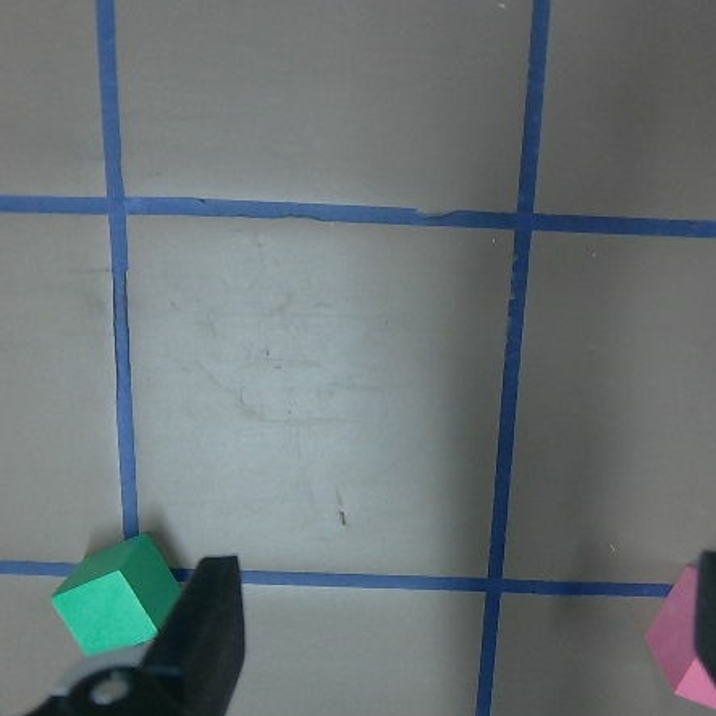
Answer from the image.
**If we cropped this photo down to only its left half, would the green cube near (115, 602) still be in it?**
Yes

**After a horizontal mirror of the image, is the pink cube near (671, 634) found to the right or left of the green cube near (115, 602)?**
Left

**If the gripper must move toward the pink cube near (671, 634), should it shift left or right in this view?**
Right

